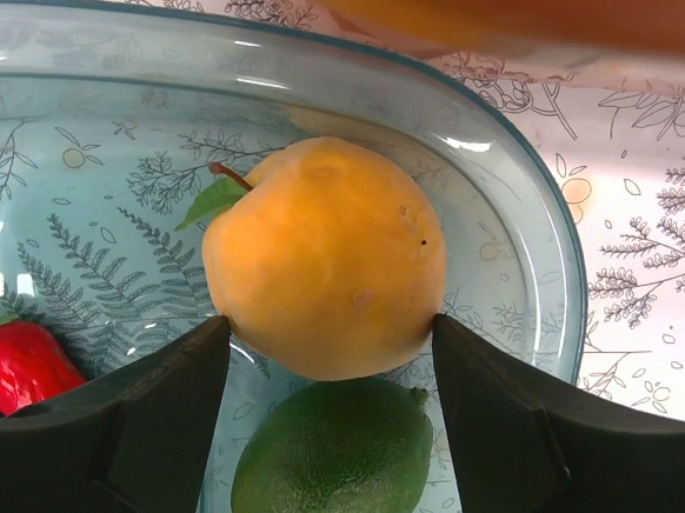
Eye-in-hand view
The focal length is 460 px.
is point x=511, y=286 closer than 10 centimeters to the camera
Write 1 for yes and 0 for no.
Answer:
0
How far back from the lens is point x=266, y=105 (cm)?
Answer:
18.1
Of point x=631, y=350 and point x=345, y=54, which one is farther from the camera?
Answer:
point x=631, y=350
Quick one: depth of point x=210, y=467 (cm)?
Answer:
22.1
